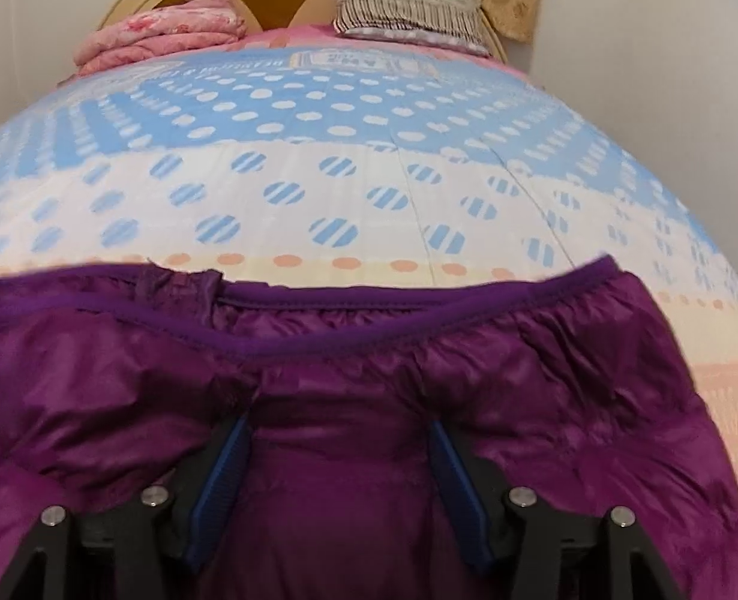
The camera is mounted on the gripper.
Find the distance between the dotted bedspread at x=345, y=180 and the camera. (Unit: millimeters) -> Estimated at 268 millimetres.
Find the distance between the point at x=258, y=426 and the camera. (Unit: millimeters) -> Estimated at 106 millimetres.
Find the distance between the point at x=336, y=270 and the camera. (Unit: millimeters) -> Estimated at 196 millimetres.
